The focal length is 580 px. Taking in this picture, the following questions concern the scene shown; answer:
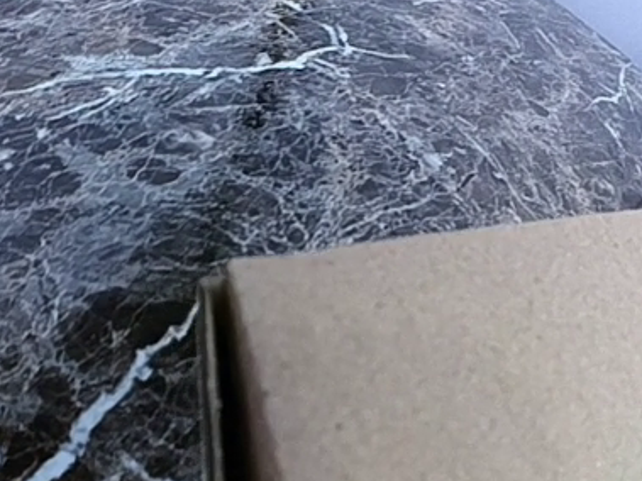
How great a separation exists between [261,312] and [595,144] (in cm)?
36.8

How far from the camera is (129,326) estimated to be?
0.163m

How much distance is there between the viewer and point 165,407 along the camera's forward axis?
15.1 cm

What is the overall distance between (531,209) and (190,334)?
186 mm

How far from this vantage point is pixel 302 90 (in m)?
0.272

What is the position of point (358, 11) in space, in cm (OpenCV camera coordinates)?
(2.7, -14.7, 35.6)

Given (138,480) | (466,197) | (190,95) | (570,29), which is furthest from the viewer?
(570,29)

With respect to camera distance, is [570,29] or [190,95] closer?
[190,95]

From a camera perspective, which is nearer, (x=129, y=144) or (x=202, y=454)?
(x=202, y=454)

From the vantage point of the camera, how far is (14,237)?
0.547ft

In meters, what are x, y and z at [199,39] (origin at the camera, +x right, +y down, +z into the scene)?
(-0.058, -0.101, 0.274)

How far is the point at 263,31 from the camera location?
299 mm

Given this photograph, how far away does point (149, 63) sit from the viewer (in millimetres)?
248

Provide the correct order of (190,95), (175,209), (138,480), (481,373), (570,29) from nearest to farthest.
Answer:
(481,373), (138,480), (175,209), (190,95), (570,29)

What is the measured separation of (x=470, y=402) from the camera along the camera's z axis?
0.053 m

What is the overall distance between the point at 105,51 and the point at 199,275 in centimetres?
12.9

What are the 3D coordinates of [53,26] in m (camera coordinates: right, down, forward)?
(-0.125, -0.105, 0.245)

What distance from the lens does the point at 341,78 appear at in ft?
0.959

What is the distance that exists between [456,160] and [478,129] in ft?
0.134

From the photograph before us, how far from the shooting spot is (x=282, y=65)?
28.2 centimetres

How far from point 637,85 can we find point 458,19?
220mm

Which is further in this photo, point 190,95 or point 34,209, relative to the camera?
point 190,95
